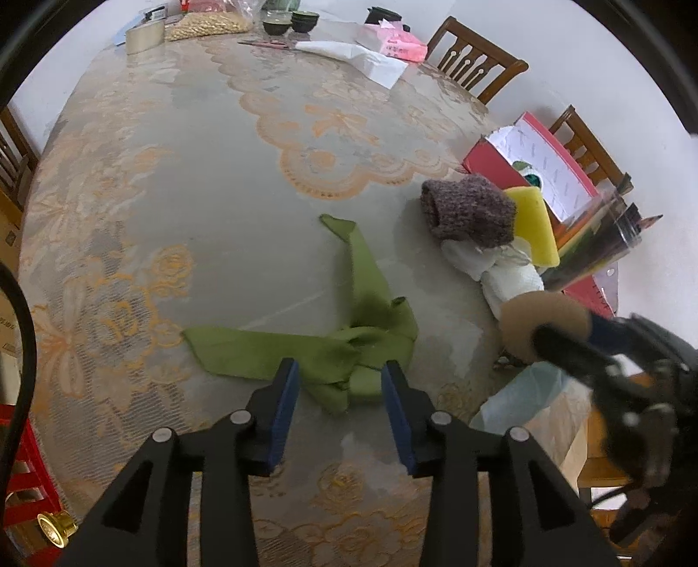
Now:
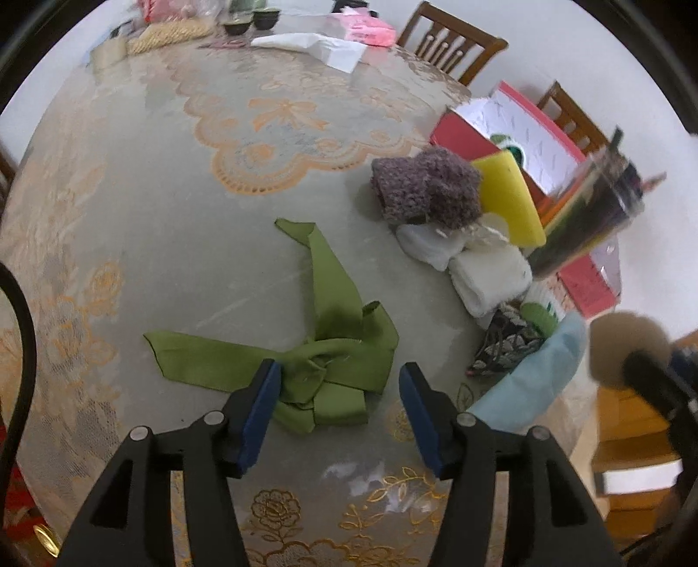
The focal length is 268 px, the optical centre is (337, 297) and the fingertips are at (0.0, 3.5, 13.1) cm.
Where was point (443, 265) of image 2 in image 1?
[478, 277]
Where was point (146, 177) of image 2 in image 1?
[211, 166]
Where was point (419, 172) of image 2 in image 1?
[468, 198]
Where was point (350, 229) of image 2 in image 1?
[404, 238]
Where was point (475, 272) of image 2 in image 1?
[502, 284]
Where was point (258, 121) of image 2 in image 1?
[317, 128]
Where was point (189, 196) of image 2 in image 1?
[260, 190]
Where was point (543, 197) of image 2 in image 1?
[558, 224]
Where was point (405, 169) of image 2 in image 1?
[456, 194]
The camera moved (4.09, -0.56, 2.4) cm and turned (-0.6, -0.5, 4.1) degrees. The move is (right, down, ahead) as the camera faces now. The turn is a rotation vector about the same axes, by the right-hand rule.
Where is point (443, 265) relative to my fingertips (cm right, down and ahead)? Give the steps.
Same point in image 1: (478, 277)
Lens distortion: too large to triangulate
Estimated depth ≈ 15.8 cm
Right of the camera ≈ 6.6 cm
Down from the camera ≈ -2.0 cm
From the fingertips = (right, down, depth) - fingertips = (6.6, -2.0, 15.8) - (0.0, 3.5, 13.1) = (6.6, -5.5, 2.7) cm
If I closed now, would that point be between the fingertips? no
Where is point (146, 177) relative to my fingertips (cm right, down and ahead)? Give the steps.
Same point in image 1: (211, 166)
Lens distortion: too large to triangulate
Estimated depth ≈ 14.9 cm
Right of the camera ≈ -14.5 cm
Down from the camera ≈ -9.1 cm
From the fingertips = (right, down, depth) - fingertips = (-14.5, -9.1, 14.9) - (0.0, 3.5, 13.1) = (-14.5, -12.6, 1.8) cm
If I closed now, would that point be between the fingertips? no
